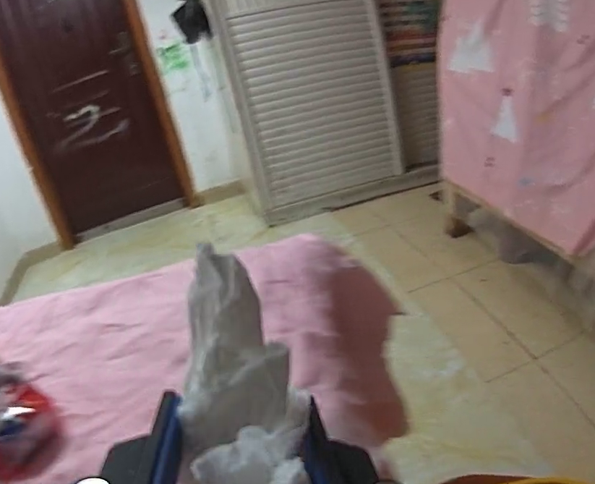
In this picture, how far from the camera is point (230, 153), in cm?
258.0 centimeters.
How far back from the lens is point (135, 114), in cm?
237.2 centimeters.
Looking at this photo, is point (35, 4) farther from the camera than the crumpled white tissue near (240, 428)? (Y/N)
Y.
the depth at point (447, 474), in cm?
90.0 centimeters.
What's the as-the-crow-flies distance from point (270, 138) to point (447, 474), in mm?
1580 millimeters.
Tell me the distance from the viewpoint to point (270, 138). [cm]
202.1 centimeters.
